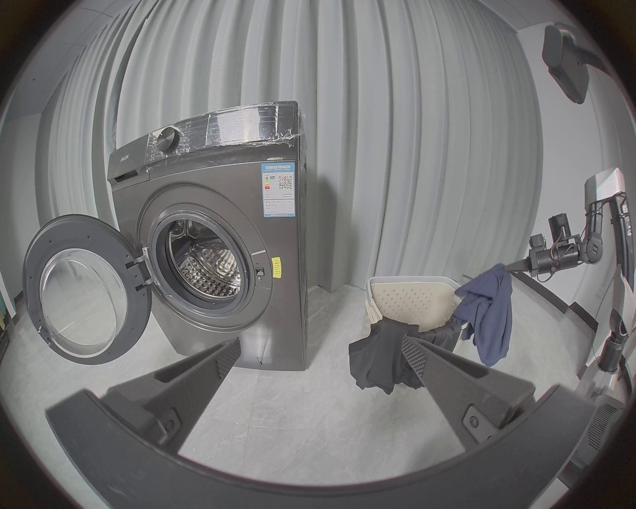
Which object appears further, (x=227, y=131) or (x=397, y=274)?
(x=397, y=274)

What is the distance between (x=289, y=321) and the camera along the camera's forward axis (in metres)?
0.472

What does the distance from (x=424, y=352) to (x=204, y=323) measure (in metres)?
0.626

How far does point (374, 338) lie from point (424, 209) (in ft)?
2.905

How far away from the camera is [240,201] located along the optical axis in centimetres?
33.8

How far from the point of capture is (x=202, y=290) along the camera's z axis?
1.773 feet

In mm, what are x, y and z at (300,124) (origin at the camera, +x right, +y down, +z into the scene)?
(-35, -258, 293)

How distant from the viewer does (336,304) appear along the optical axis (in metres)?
1.002

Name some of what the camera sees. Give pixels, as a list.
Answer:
- door [86,289]

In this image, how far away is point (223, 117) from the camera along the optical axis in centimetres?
26.6

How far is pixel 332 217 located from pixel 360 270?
401 millimetres

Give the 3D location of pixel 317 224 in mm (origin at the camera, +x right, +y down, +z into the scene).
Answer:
(-1, -170, 986)

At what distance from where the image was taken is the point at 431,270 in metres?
1.109

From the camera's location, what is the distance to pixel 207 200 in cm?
34.2

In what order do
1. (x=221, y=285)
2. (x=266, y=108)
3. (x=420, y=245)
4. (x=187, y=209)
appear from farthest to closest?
(x=420, y=245)
(x=221, y=285)
(x=187, y=209)
(x=266, y=108)

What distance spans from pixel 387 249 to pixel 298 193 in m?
0.855

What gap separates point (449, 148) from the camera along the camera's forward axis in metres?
0.778

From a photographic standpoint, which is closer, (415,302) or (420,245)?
(415,302)
